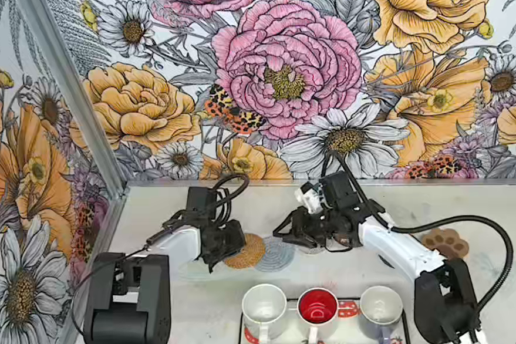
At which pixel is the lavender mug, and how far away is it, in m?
(384, 304), 0.934 m
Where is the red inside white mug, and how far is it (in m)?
(317, 307), 0.965 m
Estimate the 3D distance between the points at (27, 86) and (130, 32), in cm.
23.6
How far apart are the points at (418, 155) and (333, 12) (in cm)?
46.5
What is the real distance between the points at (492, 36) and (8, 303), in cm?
111.6
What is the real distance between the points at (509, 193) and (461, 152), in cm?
18.2
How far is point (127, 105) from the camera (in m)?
1.098
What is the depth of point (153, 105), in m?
1.098
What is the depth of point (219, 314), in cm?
98.1
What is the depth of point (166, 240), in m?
0.676
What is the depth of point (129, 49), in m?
0.990
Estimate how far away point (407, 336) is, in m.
0.938
